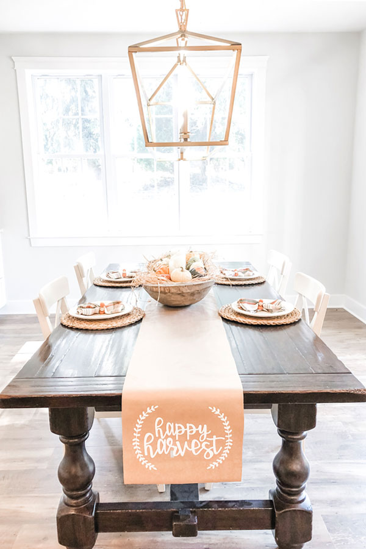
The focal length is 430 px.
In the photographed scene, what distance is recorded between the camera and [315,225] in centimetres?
449

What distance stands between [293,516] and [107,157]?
3677 millimetres

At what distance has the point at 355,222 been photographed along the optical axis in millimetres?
4355

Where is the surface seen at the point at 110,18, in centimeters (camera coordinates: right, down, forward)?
(-62, -219, 368)

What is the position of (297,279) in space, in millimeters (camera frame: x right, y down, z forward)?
(590, 23, 2201)

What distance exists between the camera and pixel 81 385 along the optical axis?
1.27 metres

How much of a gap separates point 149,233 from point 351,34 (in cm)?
275

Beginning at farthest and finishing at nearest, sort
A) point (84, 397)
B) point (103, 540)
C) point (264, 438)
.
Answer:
point (264, 438)
point (103, 540)
point (84, 397)

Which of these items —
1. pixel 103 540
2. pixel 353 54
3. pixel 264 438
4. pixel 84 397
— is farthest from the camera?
pixel 353 54

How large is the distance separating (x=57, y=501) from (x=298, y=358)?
1.25 meters

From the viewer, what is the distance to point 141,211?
448 cm

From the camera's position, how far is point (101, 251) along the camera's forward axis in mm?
4434

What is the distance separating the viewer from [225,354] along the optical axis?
1463 mm

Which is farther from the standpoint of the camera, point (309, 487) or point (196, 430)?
point (309, 487)

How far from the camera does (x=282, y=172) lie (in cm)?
436

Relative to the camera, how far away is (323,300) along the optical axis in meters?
1.80

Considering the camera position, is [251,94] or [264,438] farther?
[251,94]

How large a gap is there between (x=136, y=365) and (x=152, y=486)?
88 centimetres

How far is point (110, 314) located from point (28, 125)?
3.09 metres

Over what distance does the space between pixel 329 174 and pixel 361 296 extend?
128 cm

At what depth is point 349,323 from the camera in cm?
410

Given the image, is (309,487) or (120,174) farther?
(120,174)

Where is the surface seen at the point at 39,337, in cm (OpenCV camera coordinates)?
(-128, 56, 382)
